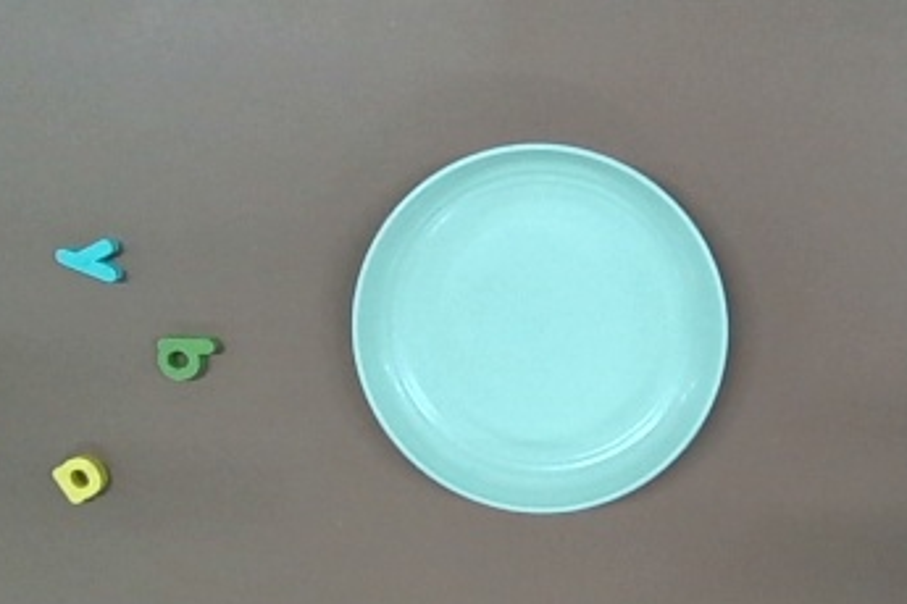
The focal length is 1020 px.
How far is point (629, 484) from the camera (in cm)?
55.3
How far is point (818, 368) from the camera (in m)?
0.558
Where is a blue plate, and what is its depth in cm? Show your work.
Location: (537, 292)
Edges: (353, 328), (726, 328)
Span in pixels = 726 - 353 = 373 px
True span ≈ 19.7 cm
Distance = focal length · true span / span in pixels = 1020 · 19.7 / 373 = 53.9 cm
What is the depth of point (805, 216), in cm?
54.2
